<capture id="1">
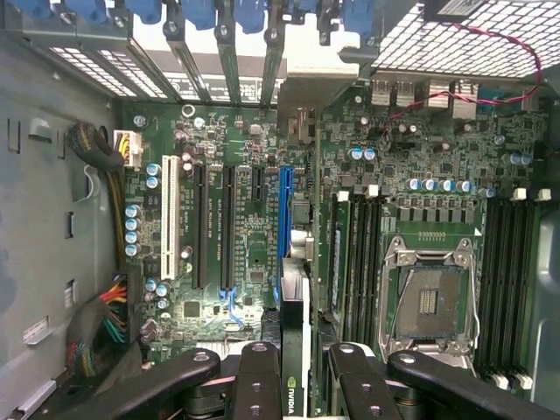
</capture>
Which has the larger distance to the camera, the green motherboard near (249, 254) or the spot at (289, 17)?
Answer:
The green motherboard near (249, 254)
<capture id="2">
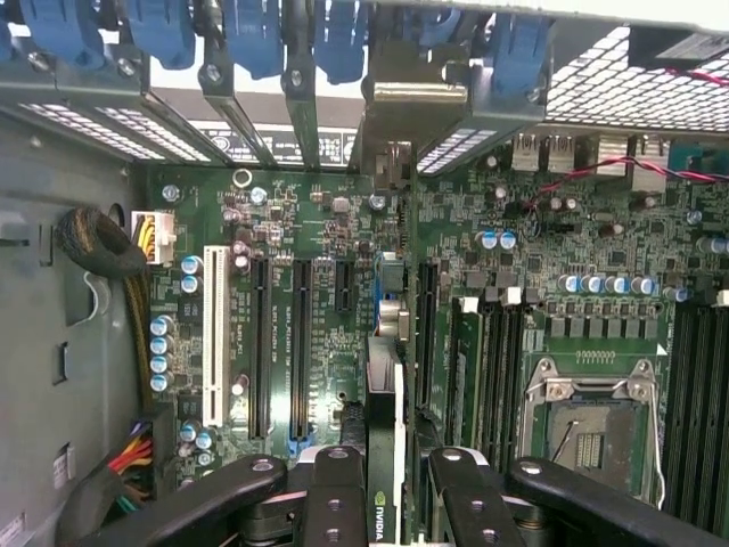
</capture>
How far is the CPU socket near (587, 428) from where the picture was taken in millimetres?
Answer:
240mm
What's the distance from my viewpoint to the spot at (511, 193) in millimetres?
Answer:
227mm
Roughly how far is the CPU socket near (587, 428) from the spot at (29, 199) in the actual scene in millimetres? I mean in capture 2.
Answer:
269mm
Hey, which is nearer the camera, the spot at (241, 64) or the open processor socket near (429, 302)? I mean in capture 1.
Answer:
The spot at (241, 64)
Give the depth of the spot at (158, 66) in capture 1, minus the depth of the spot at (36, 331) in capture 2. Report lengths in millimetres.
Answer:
25mm
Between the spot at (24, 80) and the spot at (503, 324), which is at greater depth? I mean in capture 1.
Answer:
The spot at (503, 324)
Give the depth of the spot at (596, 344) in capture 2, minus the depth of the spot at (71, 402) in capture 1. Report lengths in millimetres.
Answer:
76mm
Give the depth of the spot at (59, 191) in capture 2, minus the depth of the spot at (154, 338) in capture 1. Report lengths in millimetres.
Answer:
-99mm
